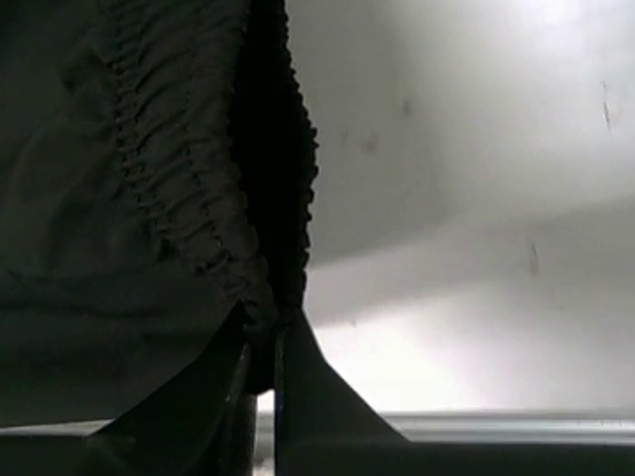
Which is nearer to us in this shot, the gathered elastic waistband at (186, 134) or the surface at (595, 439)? gathered elastic waistband at (186, 134)
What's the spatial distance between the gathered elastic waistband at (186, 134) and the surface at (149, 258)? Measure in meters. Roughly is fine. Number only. 0.04
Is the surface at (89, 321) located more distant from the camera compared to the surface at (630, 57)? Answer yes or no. Yes
